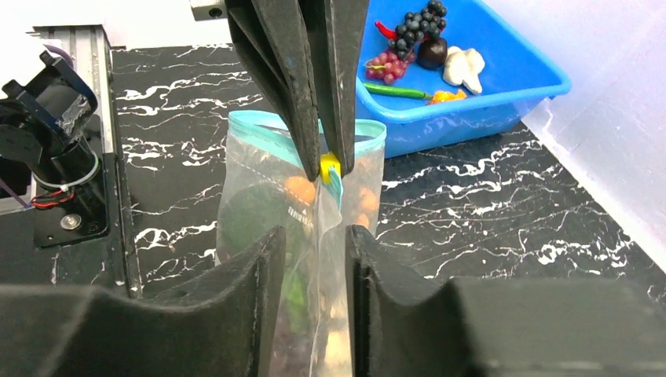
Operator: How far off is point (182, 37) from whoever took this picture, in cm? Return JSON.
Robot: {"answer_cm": 61.6}
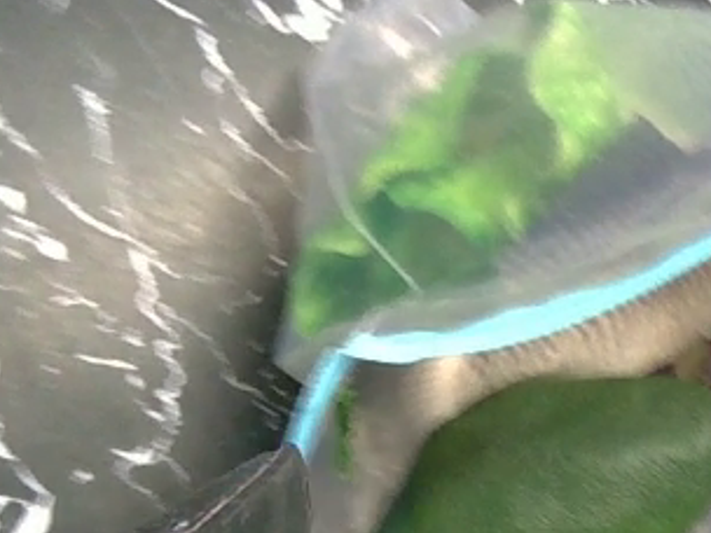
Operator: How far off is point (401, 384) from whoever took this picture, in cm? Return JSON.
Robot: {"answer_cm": 23.5}
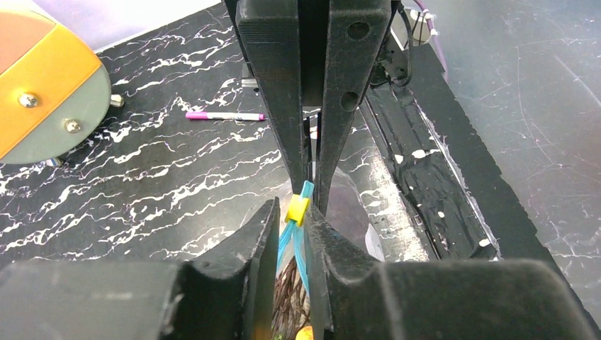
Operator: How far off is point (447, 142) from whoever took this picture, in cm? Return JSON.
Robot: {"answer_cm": 43.0}
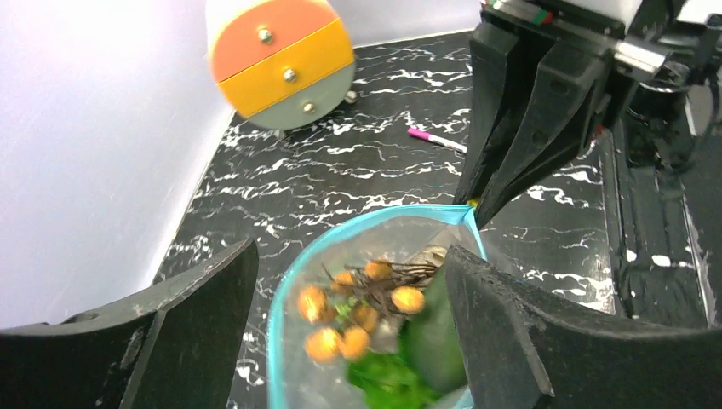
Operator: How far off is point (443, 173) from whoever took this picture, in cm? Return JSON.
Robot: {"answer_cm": 57.1}
